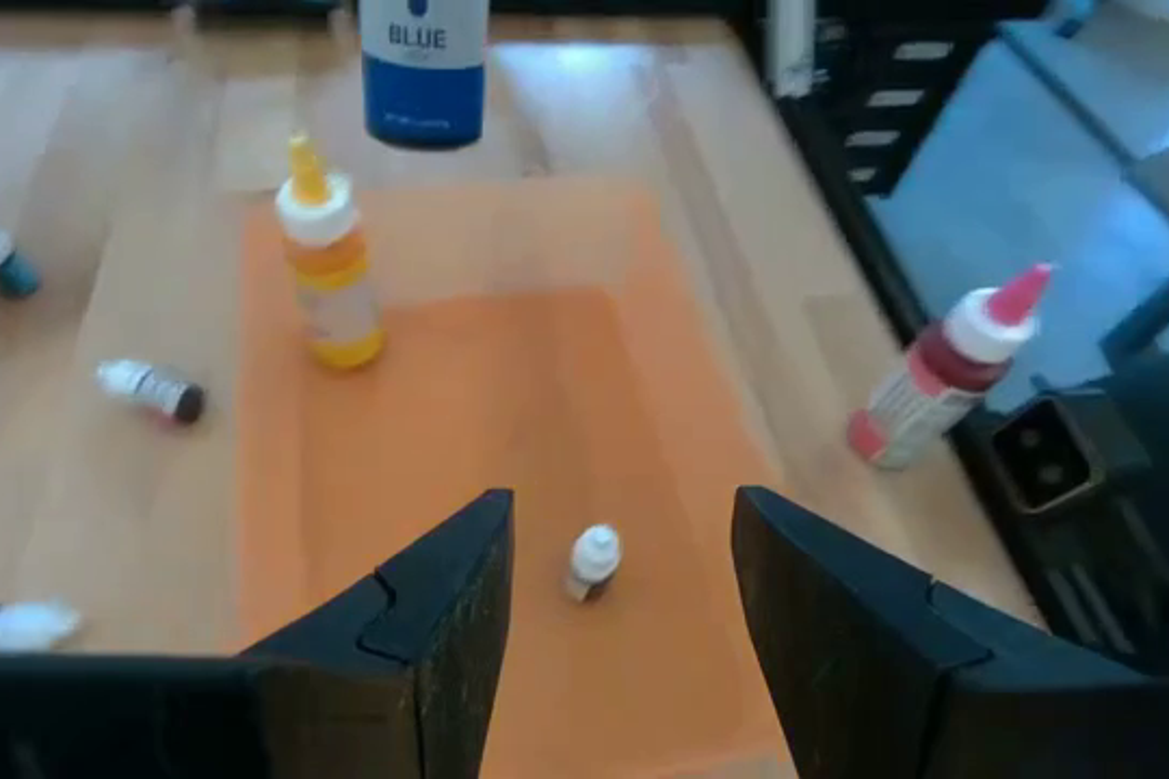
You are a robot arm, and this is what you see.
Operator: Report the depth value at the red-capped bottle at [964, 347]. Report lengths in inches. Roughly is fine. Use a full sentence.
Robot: From where the picture was taken, the red-capped bottle at [964, 347] is about 11 inches away.
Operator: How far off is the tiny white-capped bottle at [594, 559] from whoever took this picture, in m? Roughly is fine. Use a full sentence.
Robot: In camera coordinates, the tiny white-capped bottle at [594, 559] has a depth of 0.26 metres.
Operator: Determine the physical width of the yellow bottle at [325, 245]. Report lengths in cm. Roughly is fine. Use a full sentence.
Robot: The real width of the yellow bottle at [325, 245] is roughly 3 centimetres.
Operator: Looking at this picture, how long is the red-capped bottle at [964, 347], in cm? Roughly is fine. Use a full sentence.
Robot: Taking its longest dimension, the red-capped bottle at [964, 347] measures about 12 centimetres.
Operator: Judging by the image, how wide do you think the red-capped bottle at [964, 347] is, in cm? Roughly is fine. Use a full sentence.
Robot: Edge to edge, the red-capped bottle at [964, 347] spans 3 centimetres.
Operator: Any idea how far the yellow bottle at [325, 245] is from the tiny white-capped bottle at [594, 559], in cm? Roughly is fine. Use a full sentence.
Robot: The yellow bottle at [325, 245] and the tiny white-capped bottle at [594, 559] sit about 16 centimetres from each other.
